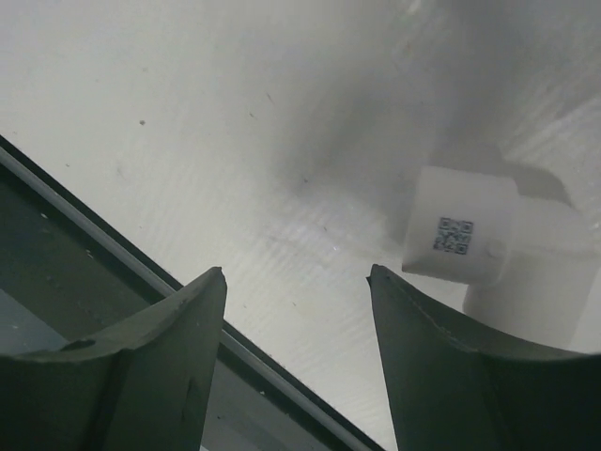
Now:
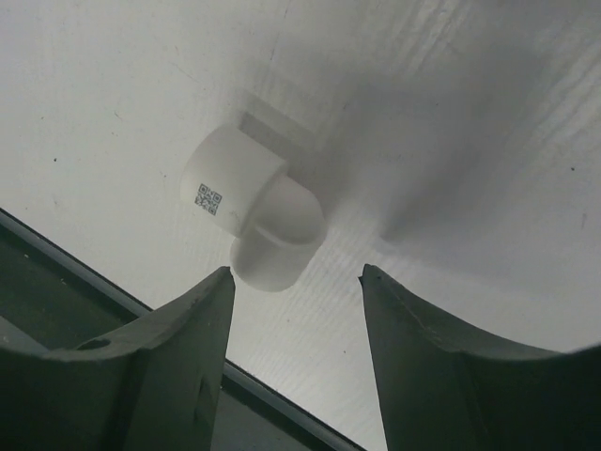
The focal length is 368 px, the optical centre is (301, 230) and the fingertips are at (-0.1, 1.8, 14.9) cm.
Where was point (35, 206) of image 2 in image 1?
[84, 167]
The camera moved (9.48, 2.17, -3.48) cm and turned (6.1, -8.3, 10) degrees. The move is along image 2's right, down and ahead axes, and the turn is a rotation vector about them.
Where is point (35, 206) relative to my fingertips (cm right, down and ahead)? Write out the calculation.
In image 1: (84, 167)
Lens distortion: small
Without the rotation = (84, 167) rotated by (-6.1, 8.3, -10) degrees = (148, 241)
Disparity in x = 148 - 35 = 113 px
Pixels from centre = 148 - 301 = -153 px
Depth = (focal length * move right - pixels from centre * move ahead) / disparity = (368 * 9.48 - (-153) * (-3.48)) / 113 = (3488.64 - 532.44) / 113 = 2956.2 / 113 = 26.2 cm
Right of the camera ≈ -19.2 cm
Down from the camera ≈ -1.7 cm
From the fingertips = (right, down, depth) - fingertips = (-19.2, -1.7, 26.2) - (-0.1, 1.8, 14.9) = (-19.1, -3.5, 11.3) cm
Between the fingers? no
